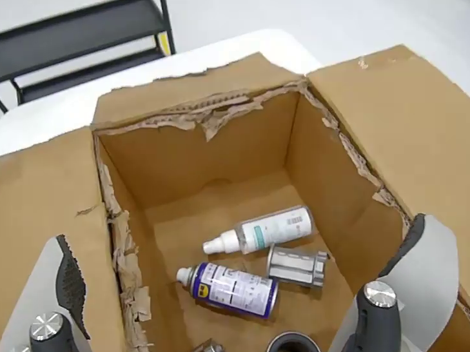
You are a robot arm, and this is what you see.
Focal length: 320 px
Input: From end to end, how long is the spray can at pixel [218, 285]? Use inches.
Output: 5
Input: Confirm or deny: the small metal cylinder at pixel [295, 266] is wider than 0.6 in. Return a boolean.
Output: True
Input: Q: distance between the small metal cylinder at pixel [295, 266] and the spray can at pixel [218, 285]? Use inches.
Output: 4
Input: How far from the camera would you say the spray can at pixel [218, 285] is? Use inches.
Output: 13
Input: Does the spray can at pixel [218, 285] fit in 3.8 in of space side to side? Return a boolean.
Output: True
